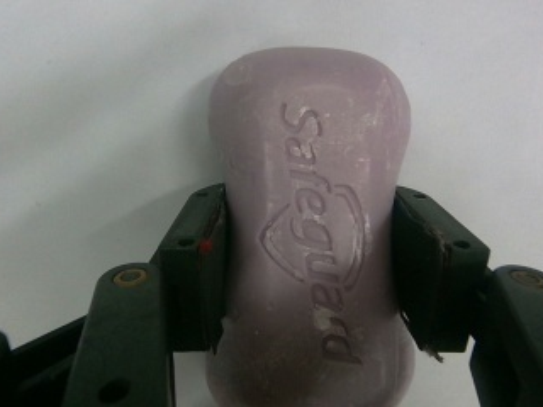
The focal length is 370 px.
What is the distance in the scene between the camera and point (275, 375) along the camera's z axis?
3.07 inches

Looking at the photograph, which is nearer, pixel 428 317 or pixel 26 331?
pixel 428 317

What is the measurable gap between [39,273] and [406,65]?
12.8cm

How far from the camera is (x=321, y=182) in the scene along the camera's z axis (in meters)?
0.080

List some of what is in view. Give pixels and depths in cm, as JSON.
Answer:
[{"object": "pale mauve soap bar", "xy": [304, 119], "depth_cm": 8.0}]

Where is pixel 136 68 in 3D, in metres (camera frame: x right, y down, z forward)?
(-0.041, -0.041, 0.112)

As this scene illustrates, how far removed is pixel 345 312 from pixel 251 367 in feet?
0.077

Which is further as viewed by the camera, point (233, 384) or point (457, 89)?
point (457, 89)

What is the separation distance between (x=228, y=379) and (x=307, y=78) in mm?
70

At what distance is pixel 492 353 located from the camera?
2.59 inches

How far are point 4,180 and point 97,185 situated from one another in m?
0.028

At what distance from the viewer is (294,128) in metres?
0.080

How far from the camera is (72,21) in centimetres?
11.1

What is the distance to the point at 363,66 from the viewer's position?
8.5 cm

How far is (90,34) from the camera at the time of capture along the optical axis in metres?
0.111

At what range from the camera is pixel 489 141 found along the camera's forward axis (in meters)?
0.114

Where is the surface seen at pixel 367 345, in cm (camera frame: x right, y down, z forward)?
(2.1, 3.1, 7.9)
